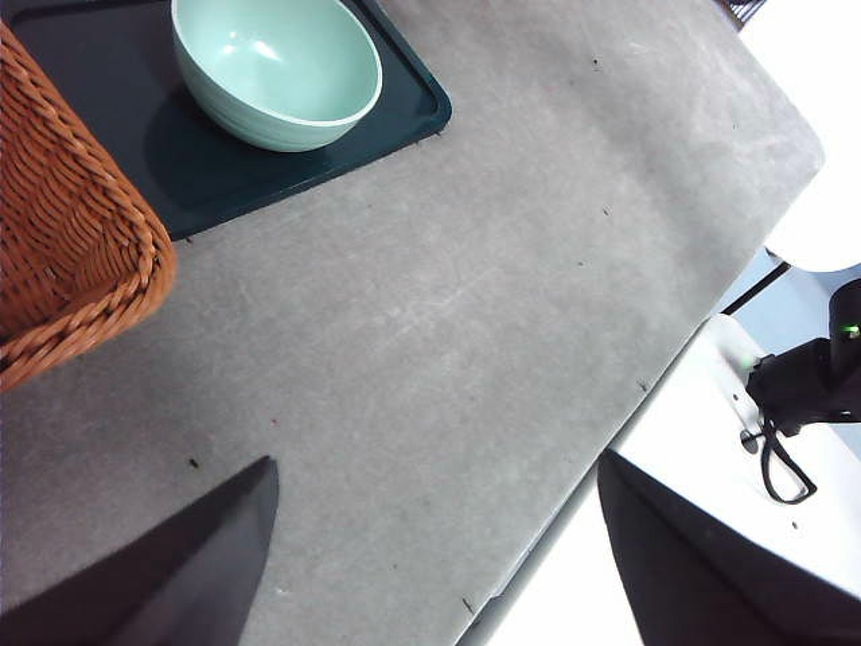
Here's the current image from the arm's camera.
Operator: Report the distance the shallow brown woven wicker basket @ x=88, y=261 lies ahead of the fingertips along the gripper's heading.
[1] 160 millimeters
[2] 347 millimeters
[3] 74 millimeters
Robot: 1
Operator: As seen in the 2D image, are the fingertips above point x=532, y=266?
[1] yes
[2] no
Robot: 2
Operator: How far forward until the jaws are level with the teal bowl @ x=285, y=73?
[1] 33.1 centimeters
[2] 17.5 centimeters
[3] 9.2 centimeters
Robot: 1
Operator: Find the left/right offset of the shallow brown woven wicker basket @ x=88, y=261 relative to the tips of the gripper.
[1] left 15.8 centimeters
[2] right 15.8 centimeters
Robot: 1
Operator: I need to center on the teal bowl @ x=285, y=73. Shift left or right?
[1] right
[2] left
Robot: 2
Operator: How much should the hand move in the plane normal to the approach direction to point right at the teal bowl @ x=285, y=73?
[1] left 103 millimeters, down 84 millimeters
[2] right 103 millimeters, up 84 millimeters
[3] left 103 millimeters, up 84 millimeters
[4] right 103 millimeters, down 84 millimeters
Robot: 3
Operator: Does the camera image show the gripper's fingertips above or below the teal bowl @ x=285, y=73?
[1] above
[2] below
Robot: 2
